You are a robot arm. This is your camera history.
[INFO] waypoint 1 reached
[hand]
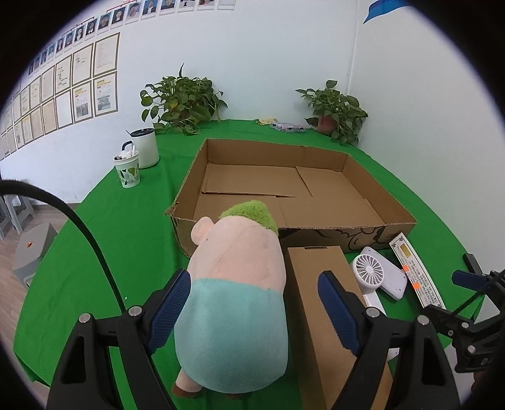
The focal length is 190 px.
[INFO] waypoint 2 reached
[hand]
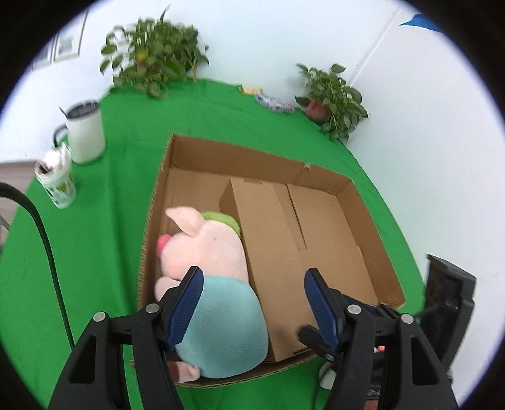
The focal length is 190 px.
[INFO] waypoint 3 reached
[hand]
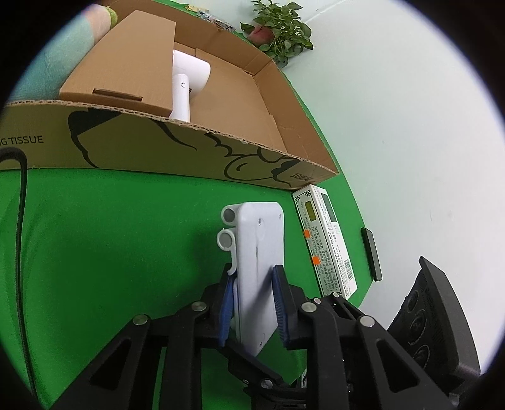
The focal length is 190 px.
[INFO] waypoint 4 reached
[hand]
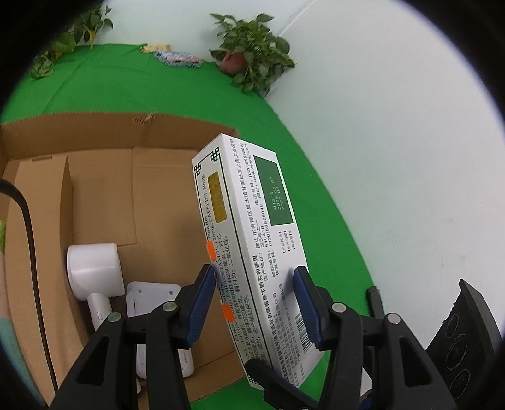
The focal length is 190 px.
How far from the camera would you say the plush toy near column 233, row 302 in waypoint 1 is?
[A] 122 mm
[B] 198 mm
[A] 122 mm
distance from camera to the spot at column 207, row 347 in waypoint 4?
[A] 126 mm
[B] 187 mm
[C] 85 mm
[B] 187 mm
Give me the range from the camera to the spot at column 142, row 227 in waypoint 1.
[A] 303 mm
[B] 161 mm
[A] 303 mm
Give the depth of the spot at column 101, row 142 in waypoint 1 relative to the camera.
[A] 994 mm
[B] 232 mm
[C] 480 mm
[A] 994 mm
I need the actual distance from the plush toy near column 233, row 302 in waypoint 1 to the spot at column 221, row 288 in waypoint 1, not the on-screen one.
15 mm
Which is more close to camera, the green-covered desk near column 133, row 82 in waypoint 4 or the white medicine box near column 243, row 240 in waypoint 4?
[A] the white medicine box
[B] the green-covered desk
[A] the white medicine box
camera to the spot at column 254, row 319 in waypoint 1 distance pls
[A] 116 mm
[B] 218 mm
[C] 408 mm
[A] 116 mm
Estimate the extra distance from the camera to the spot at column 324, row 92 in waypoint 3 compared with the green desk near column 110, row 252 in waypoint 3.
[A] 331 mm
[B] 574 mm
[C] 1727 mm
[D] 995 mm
[B] 574 mm
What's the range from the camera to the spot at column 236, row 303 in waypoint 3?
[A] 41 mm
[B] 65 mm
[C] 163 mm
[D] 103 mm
[D] 103 mm
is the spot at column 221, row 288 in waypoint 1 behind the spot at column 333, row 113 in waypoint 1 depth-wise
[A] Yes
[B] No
[B] No
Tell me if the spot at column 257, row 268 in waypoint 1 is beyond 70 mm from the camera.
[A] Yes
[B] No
[A] Yes
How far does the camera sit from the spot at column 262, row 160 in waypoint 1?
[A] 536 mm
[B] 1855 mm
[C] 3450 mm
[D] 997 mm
[A] 536 mm
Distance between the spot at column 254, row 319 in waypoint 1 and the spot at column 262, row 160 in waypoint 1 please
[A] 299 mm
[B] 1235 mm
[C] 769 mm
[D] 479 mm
[D] 479 mm
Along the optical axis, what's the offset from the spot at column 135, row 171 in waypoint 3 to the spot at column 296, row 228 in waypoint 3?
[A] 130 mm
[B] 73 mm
[A] 130 mm
